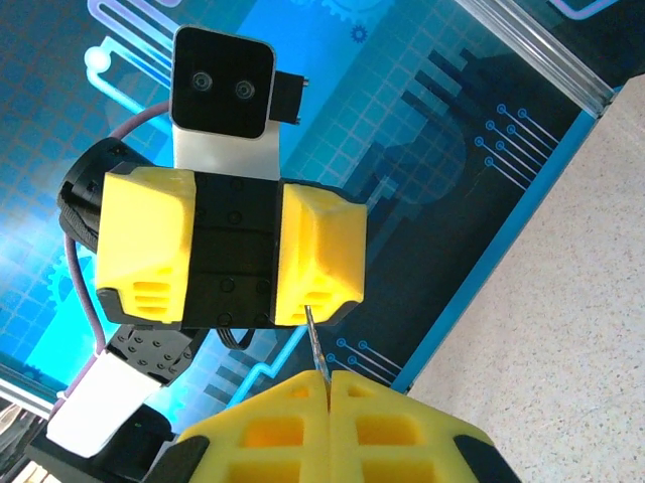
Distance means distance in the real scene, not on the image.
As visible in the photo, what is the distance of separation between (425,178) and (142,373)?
0.60 m

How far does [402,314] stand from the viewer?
2.542 ft

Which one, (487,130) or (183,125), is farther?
(487,130)

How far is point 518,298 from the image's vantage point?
1.957ft

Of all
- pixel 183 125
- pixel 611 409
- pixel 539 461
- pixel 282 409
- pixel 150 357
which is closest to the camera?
pixel 282 409

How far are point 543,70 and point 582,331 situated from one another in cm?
51.5

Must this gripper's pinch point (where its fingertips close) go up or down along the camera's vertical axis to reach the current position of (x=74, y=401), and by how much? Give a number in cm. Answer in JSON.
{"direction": "down", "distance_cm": 10.1}

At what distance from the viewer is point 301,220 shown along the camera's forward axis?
0.417ft

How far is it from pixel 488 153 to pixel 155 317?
0.74 meters

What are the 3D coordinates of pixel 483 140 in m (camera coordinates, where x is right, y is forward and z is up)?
(0.302, 0.745, 0.200)

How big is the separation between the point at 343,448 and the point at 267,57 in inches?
6.25

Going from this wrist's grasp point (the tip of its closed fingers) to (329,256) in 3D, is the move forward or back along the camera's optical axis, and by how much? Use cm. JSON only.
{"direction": "forward", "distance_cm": 1.9}

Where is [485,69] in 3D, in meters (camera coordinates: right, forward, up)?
(0.299, 0.726, 0.326)

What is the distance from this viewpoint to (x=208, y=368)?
0.74 metres

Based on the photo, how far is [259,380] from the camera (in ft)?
2.48

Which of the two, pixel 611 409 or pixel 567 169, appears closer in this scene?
pixel 611 409

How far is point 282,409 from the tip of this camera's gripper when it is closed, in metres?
0.02

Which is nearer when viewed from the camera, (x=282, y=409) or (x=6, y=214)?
(x=282, y=409)

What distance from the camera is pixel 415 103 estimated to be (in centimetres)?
72.2

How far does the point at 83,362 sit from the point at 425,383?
614 millimetres

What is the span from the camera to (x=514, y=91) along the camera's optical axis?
0.74 metres

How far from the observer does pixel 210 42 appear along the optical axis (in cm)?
16.1

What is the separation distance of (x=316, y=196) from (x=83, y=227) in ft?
0.57

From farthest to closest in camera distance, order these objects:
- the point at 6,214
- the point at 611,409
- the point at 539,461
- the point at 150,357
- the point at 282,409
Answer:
the point at 6,214, the point at 539,461, the point at 611,409, the point at 150,357, the point at 282,409

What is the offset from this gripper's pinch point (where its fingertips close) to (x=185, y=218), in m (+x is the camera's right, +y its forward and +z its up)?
(-0.036, 0.006, 0.041)

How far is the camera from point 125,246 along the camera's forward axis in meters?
0.10

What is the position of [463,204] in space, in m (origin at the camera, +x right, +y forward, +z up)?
(0.268, 0.759, 0.079)
